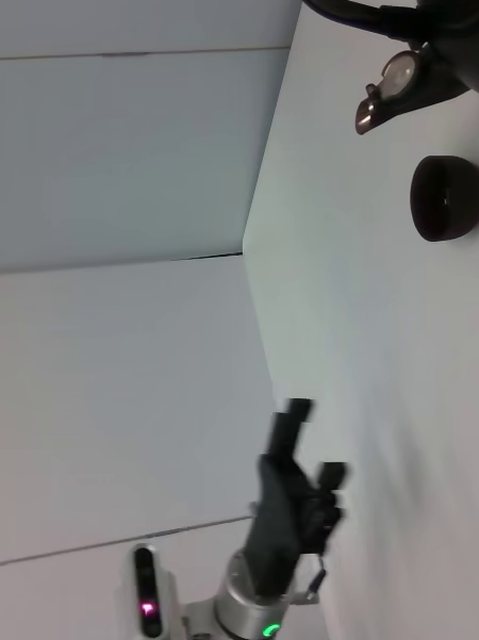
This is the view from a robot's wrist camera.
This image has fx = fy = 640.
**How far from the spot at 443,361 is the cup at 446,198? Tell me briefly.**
Looks like 11.8 cm.

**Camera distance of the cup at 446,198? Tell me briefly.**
About 39.6 cm.

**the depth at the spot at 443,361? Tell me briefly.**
It's roughly 45.2 cm from the lens.

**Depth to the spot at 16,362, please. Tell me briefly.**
Roughly 90.2 cm from the viewpoint.

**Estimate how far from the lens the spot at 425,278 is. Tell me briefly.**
Roughly 46.4 cm from the viewpoint.

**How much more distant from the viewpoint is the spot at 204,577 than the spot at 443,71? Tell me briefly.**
About 54.1 cm further away.

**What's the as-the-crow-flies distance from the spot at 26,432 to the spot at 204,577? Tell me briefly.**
Roughly 29.8 cm in a straight line.

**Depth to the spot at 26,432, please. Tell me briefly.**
86.1 cm.

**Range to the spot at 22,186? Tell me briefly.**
Roughly 81.3 cm.

